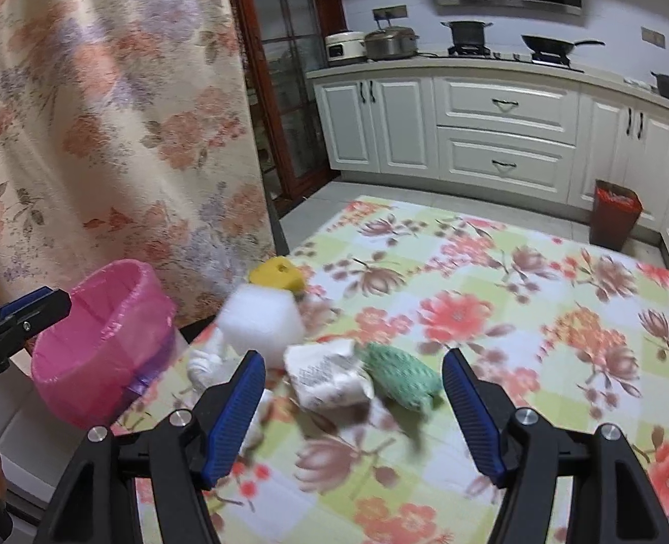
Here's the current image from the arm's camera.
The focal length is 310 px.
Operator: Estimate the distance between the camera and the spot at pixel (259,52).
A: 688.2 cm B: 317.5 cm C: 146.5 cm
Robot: C
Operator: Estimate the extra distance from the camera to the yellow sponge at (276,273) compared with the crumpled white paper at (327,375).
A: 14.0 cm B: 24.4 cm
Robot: A
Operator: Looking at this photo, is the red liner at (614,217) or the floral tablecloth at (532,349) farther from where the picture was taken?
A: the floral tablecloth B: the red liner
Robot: B
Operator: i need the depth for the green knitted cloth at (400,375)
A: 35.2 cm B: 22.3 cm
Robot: B
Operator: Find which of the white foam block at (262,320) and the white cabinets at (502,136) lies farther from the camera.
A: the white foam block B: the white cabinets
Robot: B
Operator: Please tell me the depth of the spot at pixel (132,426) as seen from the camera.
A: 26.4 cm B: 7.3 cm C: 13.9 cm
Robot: A
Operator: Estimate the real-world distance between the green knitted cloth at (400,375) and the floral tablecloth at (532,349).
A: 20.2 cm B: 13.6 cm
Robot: B
